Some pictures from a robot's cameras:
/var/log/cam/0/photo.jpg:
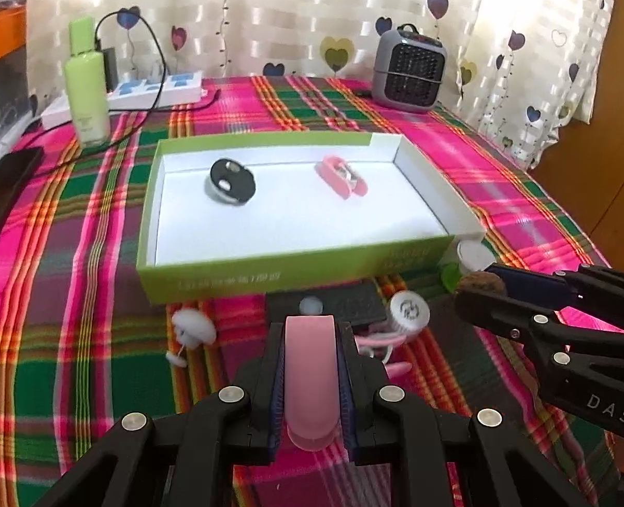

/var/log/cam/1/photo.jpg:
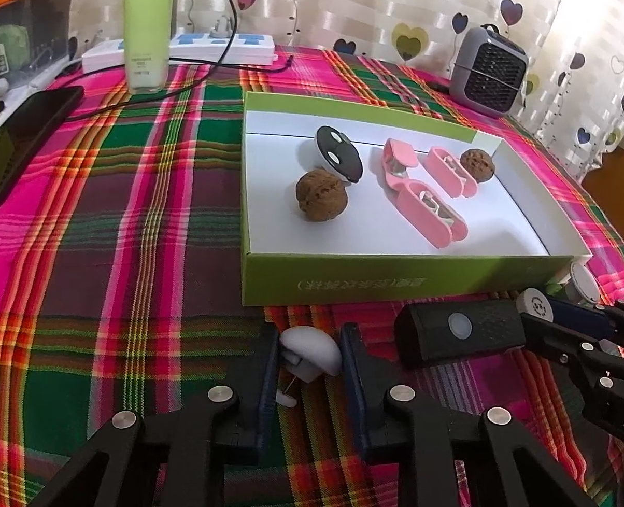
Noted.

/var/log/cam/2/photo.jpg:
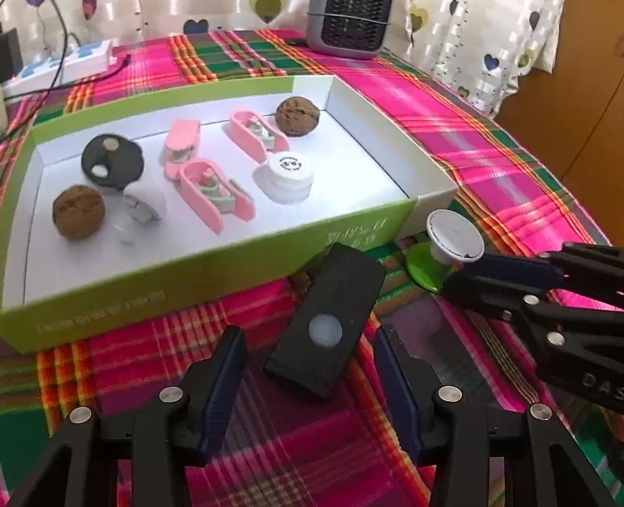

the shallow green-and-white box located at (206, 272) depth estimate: 0.12 metres
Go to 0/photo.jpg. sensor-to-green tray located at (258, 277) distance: 0.18 metres
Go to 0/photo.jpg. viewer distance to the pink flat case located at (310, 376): 0.10 metres
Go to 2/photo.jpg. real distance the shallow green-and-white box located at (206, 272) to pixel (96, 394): 0.07 metres
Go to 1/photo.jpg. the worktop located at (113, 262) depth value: 0.14 metres
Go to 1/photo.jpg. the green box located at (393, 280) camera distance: 0.14 metres
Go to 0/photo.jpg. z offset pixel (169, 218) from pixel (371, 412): 0.15 metres
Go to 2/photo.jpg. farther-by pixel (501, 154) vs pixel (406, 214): 0.14 metres
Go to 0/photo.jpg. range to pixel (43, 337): 0.14 metres
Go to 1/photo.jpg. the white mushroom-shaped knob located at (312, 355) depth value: 0.11 metres
